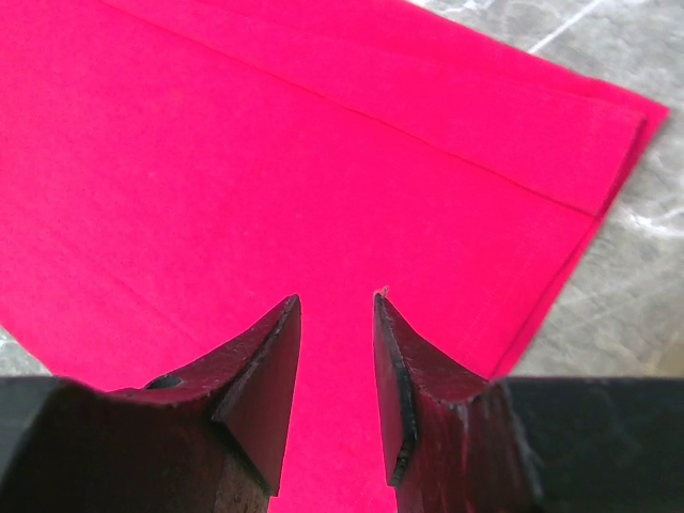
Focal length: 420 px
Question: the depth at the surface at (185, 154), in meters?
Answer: 0.277 m

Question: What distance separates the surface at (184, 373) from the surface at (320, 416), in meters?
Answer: 0.200 m

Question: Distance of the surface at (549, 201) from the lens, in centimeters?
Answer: 19.8 cm

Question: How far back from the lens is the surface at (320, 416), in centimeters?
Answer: 26.5 cm

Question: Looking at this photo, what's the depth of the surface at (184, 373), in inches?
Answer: 3.2 in

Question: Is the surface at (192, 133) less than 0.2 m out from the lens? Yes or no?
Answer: no

